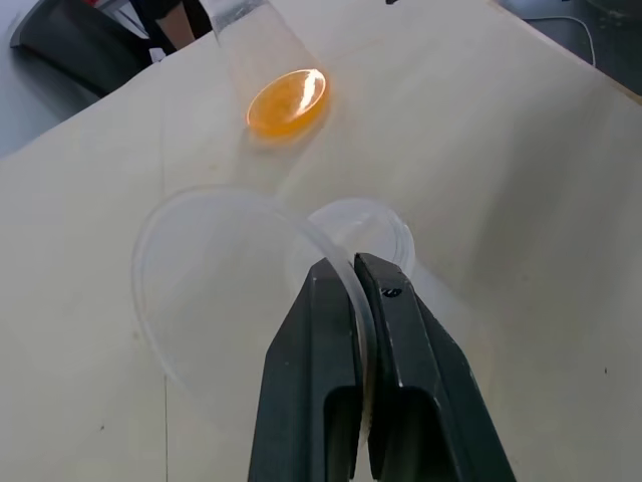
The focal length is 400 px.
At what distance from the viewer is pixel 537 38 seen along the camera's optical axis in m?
0.352

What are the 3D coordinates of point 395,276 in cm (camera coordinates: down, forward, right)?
(0.7, 7.9, 1.5)

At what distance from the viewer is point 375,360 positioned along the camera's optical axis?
6.6 centimetres

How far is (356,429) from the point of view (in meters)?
0.064

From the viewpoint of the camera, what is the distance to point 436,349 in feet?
0.207

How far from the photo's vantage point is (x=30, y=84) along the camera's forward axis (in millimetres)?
971

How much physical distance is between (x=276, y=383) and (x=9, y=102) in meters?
1.187

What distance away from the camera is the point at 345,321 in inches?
2.63

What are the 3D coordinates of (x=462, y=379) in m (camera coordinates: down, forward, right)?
(0.021, 0.061, 0.022)

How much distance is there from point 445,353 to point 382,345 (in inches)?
0.40

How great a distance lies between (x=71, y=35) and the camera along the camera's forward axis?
0.981 metres

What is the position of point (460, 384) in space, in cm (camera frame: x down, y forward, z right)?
(2.1, 6.0, 2.1)

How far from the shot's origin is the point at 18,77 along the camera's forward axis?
954mm

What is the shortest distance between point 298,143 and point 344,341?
1.168 feet

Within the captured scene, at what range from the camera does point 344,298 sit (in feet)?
0.235
